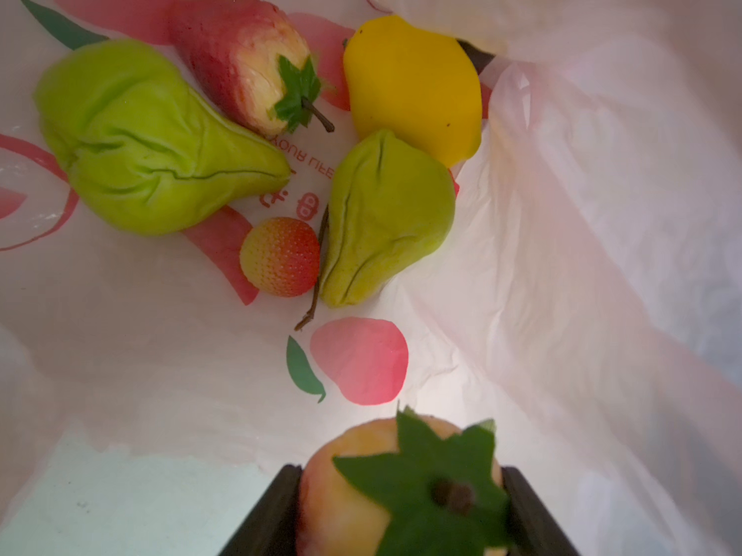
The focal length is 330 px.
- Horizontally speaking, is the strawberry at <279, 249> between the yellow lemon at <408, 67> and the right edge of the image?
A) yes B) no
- B
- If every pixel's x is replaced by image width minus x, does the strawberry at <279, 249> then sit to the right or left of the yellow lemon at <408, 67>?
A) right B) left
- A
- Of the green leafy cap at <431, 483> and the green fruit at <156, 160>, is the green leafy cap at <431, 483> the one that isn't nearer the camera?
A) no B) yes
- A
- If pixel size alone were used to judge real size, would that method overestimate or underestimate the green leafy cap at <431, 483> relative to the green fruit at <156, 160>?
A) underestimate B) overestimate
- B
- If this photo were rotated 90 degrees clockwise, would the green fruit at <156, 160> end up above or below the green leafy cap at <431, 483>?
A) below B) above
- B
